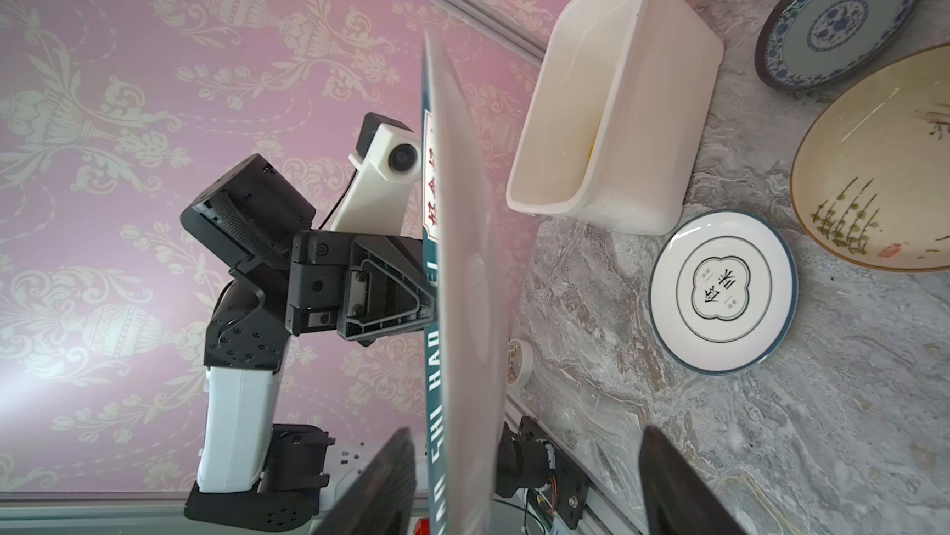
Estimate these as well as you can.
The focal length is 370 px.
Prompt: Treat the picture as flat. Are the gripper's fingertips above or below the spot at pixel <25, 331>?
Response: Below.

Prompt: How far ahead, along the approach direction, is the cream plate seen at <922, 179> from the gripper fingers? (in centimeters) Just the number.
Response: 23.4

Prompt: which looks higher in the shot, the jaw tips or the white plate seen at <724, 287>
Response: The white plate seen at <724, 287>.

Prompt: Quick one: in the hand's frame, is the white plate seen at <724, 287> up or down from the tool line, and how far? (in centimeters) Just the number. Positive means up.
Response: -15.1

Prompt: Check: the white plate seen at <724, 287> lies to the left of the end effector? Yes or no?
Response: No.

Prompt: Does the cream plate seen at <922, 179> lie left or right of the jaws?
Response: right

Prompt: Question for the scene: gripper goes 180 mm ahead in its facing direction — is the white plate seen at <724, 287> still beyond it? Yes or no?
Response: Yes.

